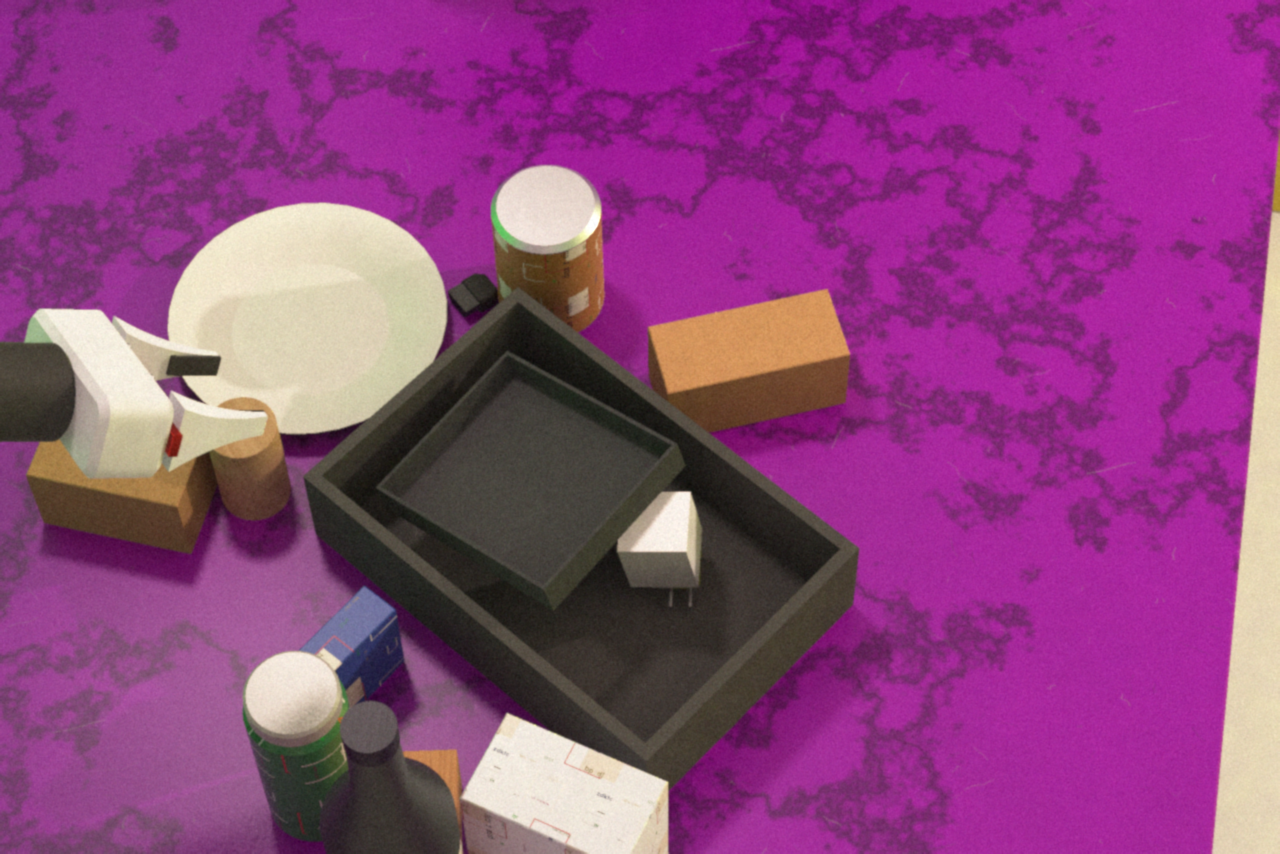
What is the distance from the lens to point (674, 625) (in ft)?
6.027

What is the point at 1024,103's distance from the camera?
2066 millimetres

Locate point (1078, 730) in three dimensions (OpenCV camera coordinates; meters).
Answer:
(0.280, 0.194, 1.797)

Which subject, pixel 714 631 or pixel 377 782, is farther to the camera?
pixel 714 631

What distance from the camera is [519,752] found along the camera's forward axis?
5.325ft

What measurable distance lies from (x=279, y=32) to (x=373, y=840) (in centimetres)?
78.8

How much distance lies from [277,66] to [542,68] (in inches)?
7.75

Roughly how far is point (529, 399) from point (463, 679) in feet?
0.627

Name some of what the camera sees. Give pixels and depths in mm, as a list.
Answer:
- cylinder (252, 468): 1831 mm
- block (663, 544): 1783 mm

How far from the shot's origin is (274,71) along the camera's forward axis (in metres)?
2.090

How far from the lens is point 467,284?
1.968m

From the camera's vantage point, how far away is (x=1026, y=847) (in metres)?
1.755

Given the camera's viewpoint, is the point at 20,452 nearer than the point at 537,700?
No

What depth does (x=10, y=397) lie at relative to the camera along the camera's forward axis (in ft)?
4.845

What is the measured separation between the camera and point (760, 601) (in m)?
1.846

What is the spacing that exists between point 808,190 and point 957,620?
361 mm

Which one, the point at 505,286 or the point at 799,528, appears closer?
the point at 799,528

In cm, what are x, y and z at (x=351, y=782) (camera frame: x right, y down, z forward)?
(-15.5, 19.1, 151.2)
